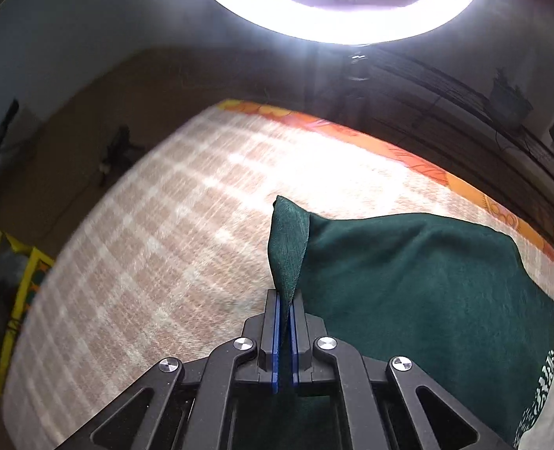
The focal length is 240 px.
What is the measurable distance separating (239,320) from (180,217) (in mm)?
105

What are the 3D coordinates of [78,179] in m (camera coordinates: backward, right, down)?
(-0.665, -0.741, -0.179)

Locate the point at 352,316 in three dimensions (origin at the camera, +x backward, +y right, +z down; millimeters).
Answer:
(-141, 48, 58)

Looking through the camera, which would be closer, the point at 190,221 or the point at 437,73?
the point at 190,221

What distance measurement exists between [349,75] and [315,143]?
0.098m

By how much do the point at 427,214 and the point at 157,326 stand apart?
0.233 meters

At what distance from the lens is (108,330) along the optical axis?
149 mm

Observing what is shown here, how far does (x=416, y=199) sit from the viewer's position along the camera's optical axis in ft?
0.630

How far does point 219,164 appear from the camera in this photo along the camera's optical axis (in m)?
0.232

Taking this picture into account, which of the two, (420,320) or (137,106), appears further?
(137,106)

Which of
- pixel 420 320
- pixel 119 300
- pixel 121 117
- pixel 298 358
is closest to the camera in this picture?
pixel 298 358

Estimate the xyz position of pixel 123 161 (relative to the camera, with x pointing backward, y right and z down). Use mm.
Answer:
(-642, -492, -209)

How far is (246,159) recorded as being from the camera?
23.1 cm

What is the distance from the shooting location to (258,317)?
0.327 feet

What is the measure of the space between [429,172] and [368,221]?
10.7 centimetres

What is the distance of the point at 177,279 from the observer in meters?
0.170

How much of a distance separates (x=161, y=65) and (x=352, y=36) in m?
1.524

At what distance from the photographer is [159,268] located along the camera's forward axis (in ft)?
0.577

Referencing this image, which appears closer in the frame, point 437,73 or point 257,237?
point 257,237

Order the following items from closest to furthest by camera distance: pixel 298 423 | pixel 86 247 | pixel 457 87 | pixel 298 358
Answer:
pixel 298 358 < pixel 298 423 < pixel 86 247 < pixel 457 87

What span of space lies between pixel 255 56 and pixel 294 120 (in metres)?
1.173

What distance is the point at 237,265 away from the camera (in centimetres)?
17.2

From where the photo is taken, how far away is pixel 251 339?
80mm
